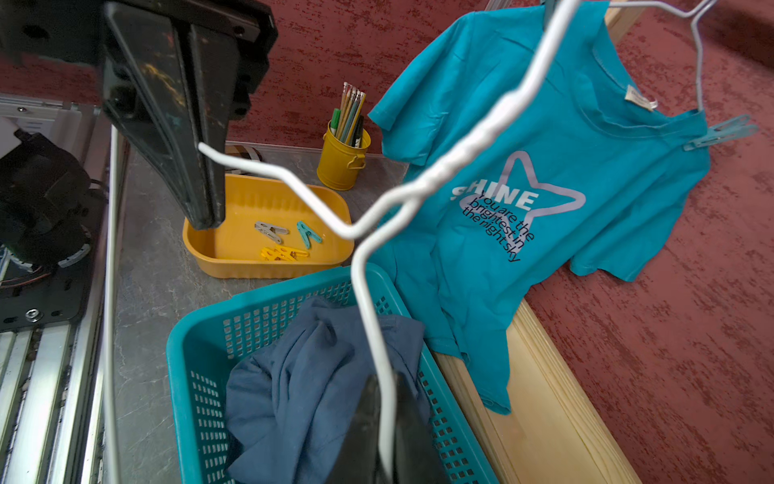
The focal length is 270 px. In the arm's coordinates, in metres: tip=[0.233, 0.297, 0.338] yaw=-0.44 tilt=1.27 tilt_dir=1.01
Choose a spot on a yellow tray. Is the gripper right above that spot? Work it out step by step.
Yellow tray: at (227, 247)
Spot straight below the gripper: (383, 392)
Gap right in the image ≈ -0.155 m
Gap up in the image ≈ 0.266 m
Image right, in the arm's axes = (cos(yaw), sin(yaw)) = (cos(-0.44), sin(-0.44)) = (0.905, -0.426)
Image up, in the arm's axes = (-sin(yaw), cos(yaw)) = (0.426, 0.905)
Move = gap right × image right + gap up × image up = -0.155 × (0.905, -0.426) + 0.266 × (0.426, 0.905) = (-0.027, 0.307) m
New position = tip + move = (0.233, 0.297) + (-0.027, 0.307) = (0.206, 0.604) m
Distance to move = √((-0.027)² + 0.307²) = 0.308 m
Lined up (within 0.02 m)? 0.308 ≥ 0.02, so no
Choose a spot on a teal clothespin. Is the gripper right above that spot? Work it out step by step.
Teal clothespin: at (307, 232)
Spot straight below the gripper: (383, 392)
Gap right in the image ≈ -0.040 m
Gap up in the image ≈ 0.333 m
Image right, in the arm's axes = (cos(yaw), sin(yaw)) = (cos(-0.44), sin(-0.44)) = (0.905, -0.426)
Image up, in the arm's axes = (-sin(yaw), cos(yaw)) = (0.426, 0.905)
Move = gap right × image right + gap up × image up = -0.040 × (0.905, -0.426) + 0.333 × (0.426, 0.905) = (0.106, 0.318) m
New position = tip + move = (0.233, 0.297) + (0.106, 0.318) = (0.339, 0.615) m
Distance to move = √(0.106² + 0.318²) = 0.335 m
Lined up (within 0.02 m)? 0.335 ≥ 0.02, so no
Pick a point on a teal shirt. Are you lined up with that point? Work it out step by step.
Teal shirt: at (581, 182)
Spot straight below the gripper: (383, 392)
Gap right in the image ≈ 0.309 m
Gap up in the image ≈ 0.301 m
Image right, in the arm's axes = (cos(yaw), sin(yaw)) = (cos(-0.44), sin(-0.44)) = (0.905, -0.426)
Image up, in the arm's axes = (-sin(yaw), cos(yaw)) = (0.426, 0.905)
Move = gap right × image right + gap up × image up = 0.309 × (0.905, -0.426) + 0.301 × (0.426, 0.905) = (0.408, 0.141) m
New position = tip + move = (0.233, 0.297) + (0.408, 0.141) = (0.641, 0.438) m
Distance to move = √(0.408² + 0.141²) = 0.432 m
Lined up (within 0.02 m)? 0.432 ≥ 0.02, so no
